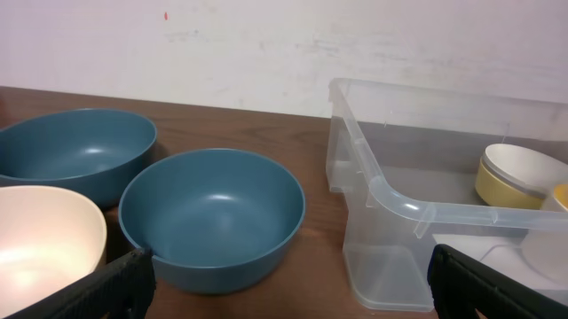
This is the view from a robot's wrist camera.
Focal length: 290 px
the white bowl at column 533, row 172 distance (gripper tips): 433 mm
the blue bowl at column 211, row 208 left/right of gripper: left
approach-axis distance from fingertips to the blue bowl at column 211, row 208: 211 mm
